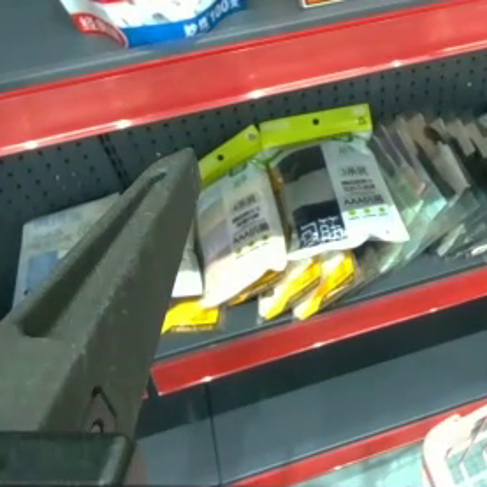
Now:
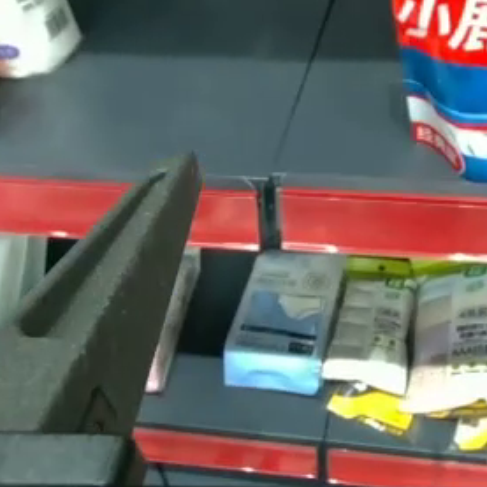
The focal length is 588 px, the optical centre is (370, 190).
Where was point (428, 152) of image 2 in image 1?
[96, 39]
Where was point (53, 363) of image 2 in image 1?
on the gripper
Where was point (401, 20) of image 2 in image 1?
out of view
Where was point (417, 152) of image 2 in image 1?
[87, 41]
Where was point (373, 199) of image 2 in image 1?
[51, 88]
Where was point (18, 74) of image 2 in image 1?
out of view
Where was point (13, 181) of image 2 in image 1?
out of view
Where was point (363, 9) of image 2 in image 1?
out of view
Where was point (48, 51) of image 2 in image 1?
out of view
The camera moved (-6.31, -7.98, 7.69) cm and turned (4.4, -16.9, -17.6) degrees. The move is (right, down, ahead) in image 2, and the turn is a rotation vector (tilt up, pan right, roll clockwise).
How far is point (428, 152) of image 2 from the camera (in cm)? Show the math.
Same point in image 1: (96, 39)
Lens distortion: small
Corrected for the turn = (96, 39) rotated by (-4.4, 16.9, 17.6) degrees = (332, 52)
Disparity in y = 52 − 152 = -100 px
Pixels from centre = 52 − 190 = -138 px
Depth = (focal length × move down − pixels from centre × move ahead) / disparity = (588 × (-7.98) − (-138) × 7.69) / (-100) = (-4692.24 − (-1061.22)) / (-100) = -3631.02 / (-100) = 36.3 cm
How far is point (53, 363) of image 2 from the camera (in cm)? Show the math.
Same point in image 1: it moves with the camera, so can't triangulate
Estimated depth ≈ 7.7 cm
